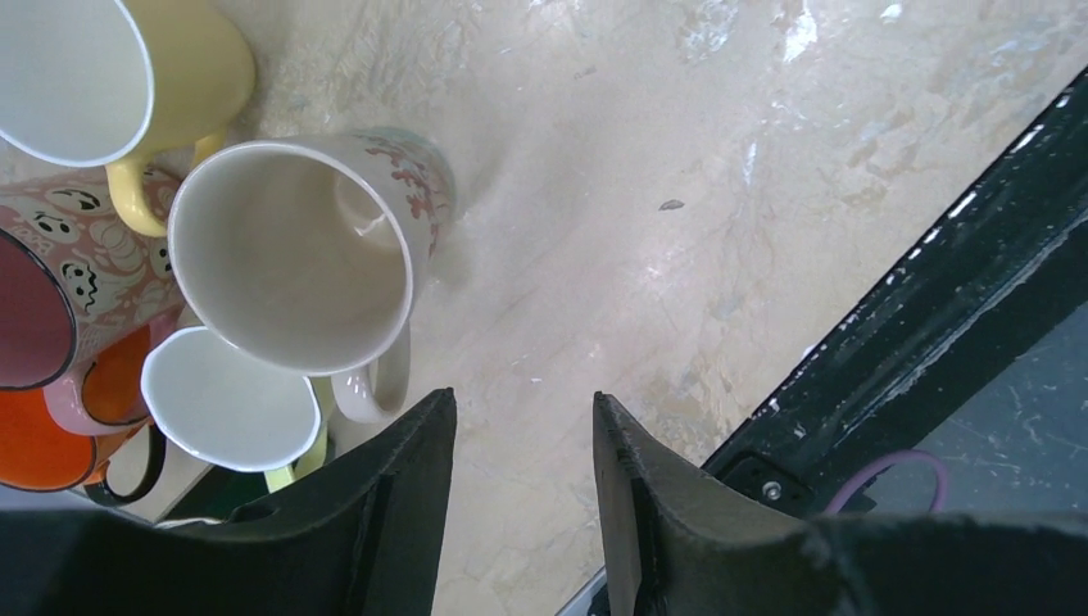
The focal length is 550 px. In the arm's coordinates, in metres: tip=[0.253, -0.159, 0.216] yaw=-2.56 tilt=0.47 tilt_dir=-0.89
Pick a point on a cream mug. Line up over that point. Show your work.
Cream mug: pixel (126, 71)
Going straight down, the gripper lands at: (553, 229)
Error right in the image ≈ -0.199 m
Error up in the image ≈ 0.087 m
Image right, in the arm's axes = (cos(yaw), sin(yaw)) = (cos(-2.56), sin(-2.56)) = (-0.836, -0.549)
Image up, in the arm's axes = (-sin(yaw), cos(yaw)) = (0.549, -0.836)
Move = error right · image right + error up · image up = -0.199 · (-0.836, -0.549) + 0.087 · (0.549, -0.836) = (0.214, 0.037) m
New position = tip + move = (0.253, -0.159) + (0.214, 0.037) = (0.467, -0.122) m
Distance to move = √(0.214² + 0.037²) = 0.217 m
Lined up already (within 0.02 m)? 0.217 ≥ 0.02, so no
